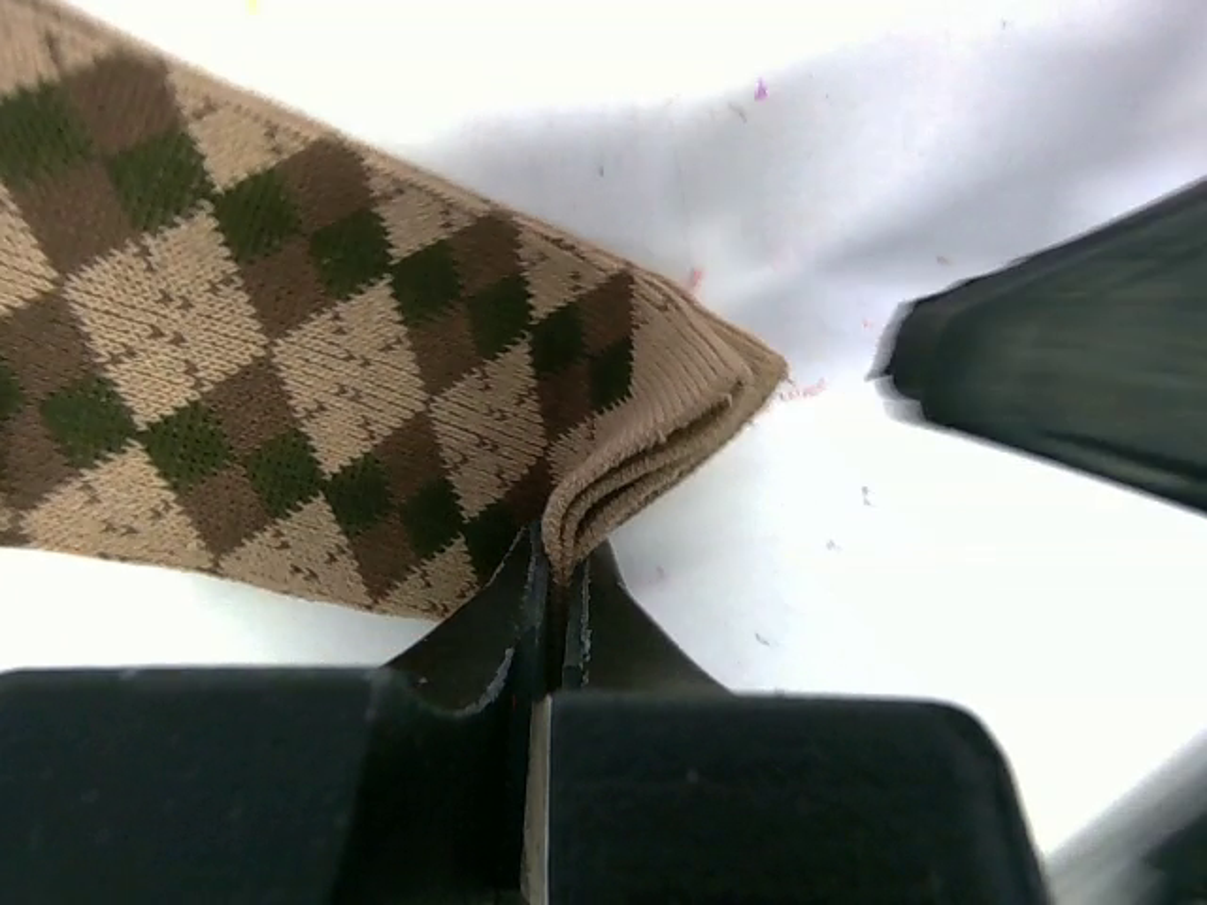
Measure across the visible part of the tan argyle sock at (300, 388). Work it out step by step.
Actual size ≈ 7.9 cm
Endpoints: (217, 573), (402, 162)
Apparent size = sqrt((402 - 217)^2 + (573 - 162)^2) = 451 px
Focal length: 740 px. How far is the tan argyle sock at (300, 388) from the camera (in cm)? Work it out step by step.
Depth = focal length * actual size / apparent size = 740 * 7.9 / 451 = 13.0 cm
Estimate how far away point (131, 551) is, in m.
0.124
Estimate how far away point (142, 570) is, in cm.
13.0
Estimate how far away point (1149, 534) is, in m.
0.251
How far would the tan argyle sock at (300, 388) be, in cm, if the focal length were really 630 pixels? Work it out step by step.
Depth = focal length * actual size / apparent size = 630 * 7.9 / 451 = 11.0 cm
